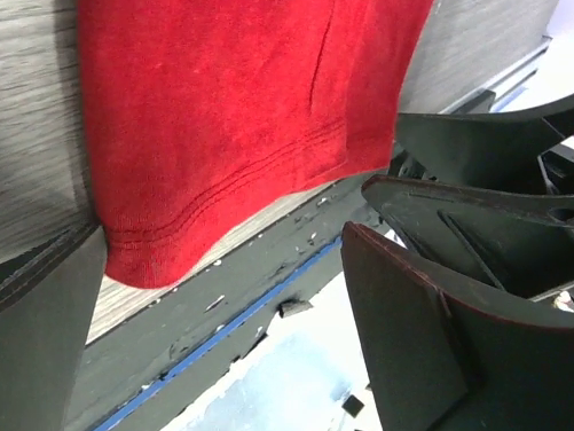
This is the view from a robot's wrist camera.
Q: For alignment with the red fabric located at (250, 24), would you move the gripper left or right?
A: right
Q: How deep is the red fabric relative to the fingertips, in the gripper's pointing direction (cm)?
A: 5.2
